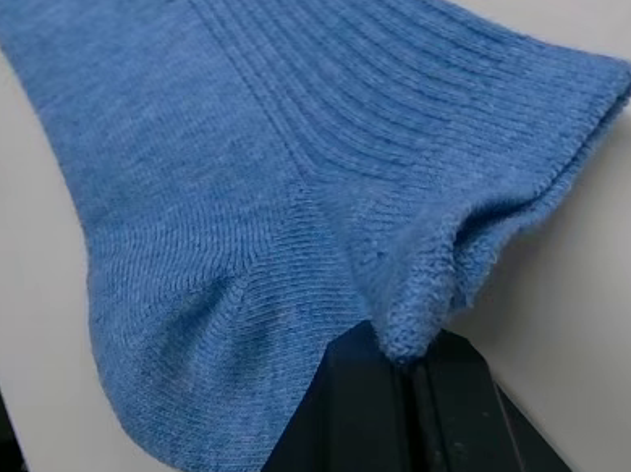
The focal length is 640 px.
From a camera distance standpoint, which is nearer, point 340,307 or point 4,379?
point 340,307

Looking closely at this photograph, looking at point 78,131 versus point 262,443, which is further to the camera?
point 78,131

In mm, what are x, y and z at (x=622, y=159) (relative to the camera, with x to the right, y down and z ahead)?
(50, -12, 101)

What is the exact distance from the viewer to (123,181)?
0.405 ft

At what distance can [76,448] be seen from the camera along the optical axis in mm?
110

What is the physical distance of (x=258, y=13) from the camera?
13.2 centimetres

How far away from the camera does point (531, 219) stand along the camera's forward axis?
0.088 m

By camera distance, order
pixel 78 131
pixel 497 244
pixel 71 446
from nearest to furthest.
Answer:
pixel 497 244 < pixel 71 446 < pixel 78 131

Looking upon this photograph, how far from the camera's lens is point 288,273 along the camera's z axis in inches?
4.14

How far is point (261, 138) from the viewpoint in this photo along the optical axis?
119 millimetres

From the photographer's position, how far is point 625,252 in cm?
9.6

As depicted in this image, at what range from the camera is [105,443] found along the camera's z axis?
0.358 feet

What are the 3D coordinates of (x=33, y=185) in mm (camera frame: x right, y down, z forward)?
(-60, -11, 136)

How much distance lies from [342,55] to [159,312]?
0.190 ft

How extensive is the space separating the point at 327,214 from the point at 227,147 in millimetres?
26

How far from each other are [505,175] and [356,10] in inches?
2.00

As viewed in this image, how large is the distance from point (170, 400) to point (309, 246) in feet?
0.111

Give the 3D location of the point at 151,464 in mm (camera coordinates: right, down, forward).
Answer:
(-28, 39, 106)

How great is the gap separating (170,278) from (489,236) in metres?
0.054

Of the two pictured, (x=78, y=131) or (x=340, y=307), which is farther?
(x=78, y=131)

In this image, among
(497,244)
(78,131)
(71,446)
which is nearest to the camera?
(497,244)

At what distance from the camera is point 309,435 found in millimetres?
69
